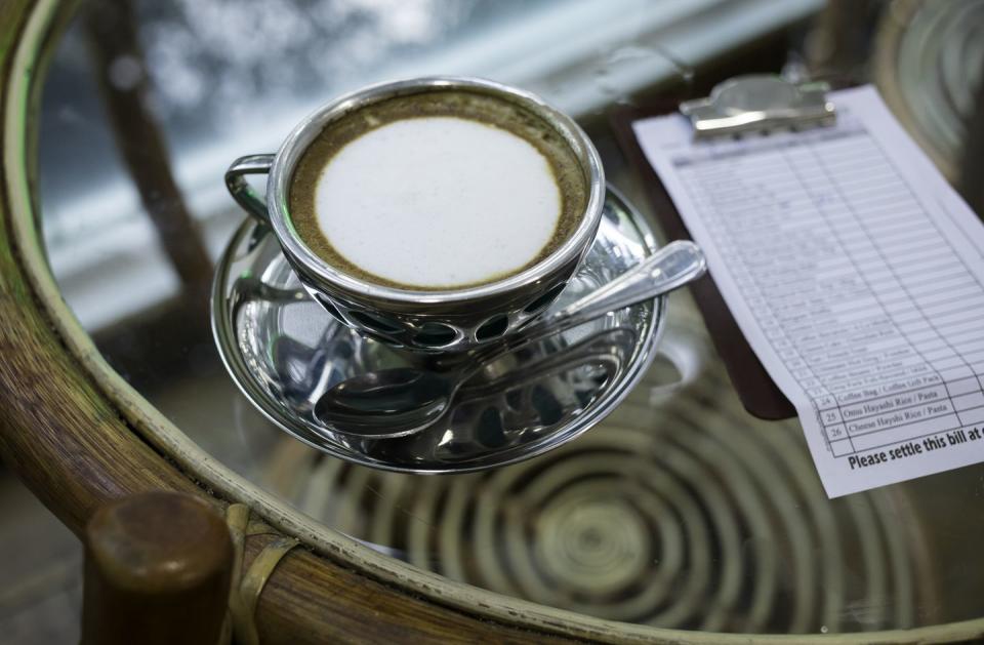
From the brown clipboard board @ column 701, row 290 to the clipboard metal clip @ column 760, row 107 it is 96 mm.
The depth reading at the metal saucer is 478 mm.
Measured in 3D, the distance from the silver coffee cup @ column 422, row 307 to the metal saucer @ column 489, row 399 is 61 mm.
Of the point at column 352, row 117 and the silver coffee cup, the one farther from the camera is the point at column 352, row 117.
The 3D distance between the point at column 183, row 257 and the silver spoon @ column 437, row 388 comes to 122 mm.
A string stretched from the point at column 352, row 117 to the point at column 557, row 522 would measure 153 mm.
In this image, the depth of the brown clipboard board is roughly 511 mm.
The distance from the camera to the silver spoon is 474 mm.
